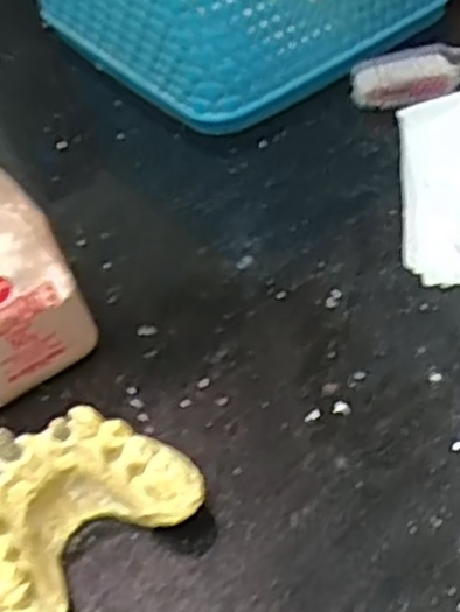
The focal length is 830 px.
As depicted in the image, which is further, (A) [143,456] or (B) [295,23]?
(B) [295,23]

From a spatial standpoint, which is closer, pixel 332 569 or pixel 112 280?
pixel 332 569

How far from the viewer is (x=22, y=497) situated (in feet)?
0.637

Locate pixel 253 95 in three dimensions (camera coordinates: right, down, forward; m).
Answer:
(0.009, -0.072, 0.300)

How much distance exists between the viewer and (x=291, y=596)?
182 mm

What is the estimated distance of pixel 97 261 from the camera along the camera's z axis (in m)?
0.272

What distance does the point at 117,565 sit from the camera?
0.643ft

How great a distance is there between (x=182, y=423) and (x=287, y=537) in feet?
0.150

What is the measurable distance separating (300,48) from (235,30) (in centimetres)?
2.9

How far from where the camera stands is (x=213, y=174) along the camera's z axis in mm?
294

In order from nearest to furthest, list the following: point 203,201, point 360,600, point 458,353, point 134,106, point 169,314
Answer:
point 360,600 → point 458,353 → point 169,314 → point 203,201 → point 134,106

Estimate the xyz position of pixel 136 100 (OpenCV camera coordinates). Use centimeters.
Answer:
(-3.4, -7.6, 33.3)

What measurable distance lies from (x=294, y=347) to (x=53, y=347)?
6.4 centimetres

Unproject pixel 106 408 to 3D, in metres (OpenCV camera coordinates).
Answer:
(-0.033, 0.028, 0.231)

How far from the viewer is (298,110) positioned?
310 millimetres

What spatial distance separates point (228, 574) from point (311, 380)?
5.9cm

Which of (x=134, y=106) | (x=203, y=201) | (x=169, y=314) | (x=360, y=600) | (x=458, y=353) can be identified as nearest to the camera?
(x=360, y=600)

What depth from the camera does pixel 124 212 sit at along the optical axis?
0.286 m

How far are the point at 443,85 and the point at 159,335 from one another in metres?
0.138

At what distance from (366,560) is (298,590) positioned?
0.056 feet

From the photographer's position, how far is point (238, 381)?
0.751 feet

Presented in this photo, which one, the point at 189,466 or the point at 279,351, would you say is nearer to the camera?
the point at 189,466

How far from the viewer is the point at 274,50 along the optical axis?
29.7cm
